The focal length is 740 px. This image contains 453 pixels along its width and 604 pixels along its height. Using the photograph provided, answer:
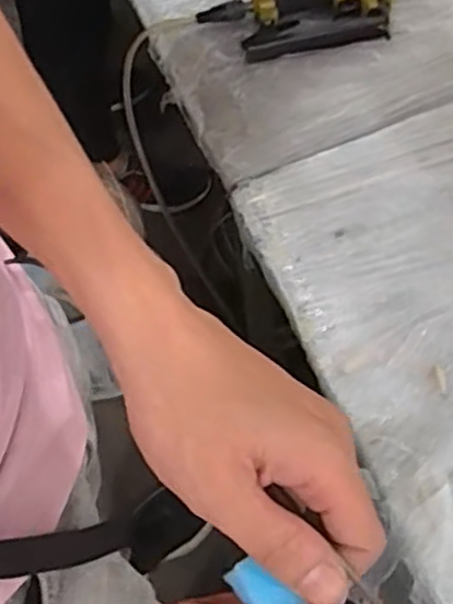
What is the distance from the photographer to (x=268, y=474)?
26.9cm

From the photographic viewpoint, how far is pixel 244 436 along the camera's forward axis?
26.2 cm

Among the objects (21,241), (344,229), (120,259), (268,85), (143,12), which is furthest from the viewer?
(143,12)

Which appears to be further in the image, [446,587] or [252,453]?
[446,587]

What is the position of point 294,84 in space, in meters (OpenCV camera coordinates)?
(0.082, -0.260, 0.882)

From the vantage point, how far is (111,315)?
0.932 ft

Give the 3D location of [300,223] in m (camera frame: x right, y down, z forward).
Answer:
(0.081, -0.086, 0.808)

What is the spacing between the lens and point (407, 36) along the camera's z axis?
90.8 cm

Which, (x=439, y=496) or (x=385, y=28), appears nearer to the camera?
(x=439, y=496)

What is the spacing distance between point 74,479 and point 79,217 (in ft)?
0.81

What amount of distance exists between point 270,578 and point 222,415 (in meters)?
0.06

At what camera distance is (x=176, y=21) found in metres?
0.95

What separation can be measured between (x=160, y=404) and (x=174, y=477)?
0.03m

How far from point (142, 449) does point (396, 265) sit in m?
0.55

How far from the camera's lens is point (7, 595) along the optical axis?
0.44 metres

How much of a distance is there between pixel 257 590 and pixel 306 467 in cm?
4.9

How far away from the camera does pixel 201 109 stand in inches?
34.92

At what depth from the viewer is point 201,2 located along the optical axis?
0.97 m

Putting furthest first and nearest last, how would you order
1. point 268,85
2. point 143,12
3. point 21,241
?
point 143,12 > point 268,85 > point 21,241

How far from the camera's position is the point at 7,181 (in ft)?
0.98

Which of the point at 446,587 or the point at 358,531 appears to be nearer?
the point at 358,531

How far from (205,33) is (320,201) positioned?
292mm

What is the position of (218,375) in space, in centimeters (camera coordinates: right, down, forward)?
(-0.3, 2.7, 27.2)
